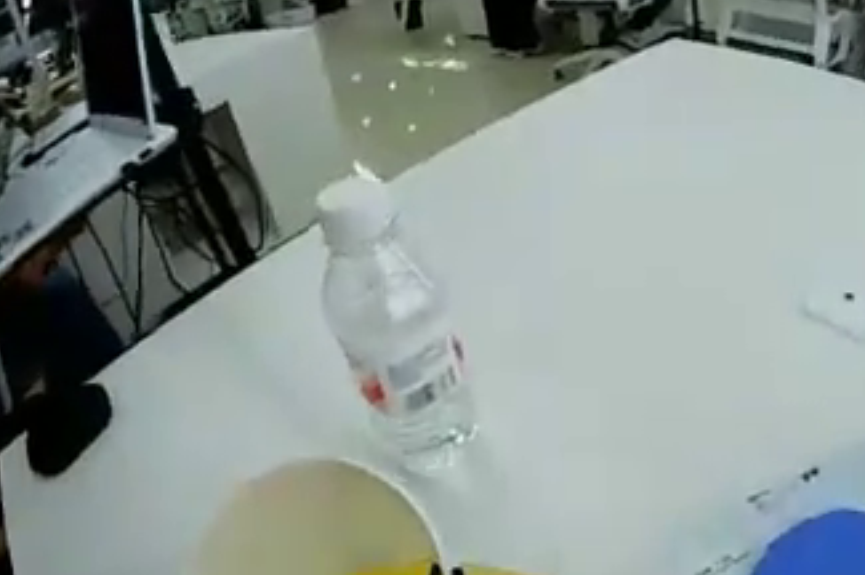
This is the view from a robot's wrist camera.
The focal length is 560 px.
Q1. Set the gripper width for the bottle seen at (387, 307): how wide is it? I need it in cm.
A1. Best guess: 5.2cm.

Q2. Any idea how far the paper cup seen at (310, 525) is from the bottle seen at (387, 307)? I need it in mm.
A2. My estimate is 127mm.

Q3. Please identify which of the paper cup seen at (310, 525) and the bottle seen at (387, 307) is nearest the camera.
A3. Looks like the paper cup.

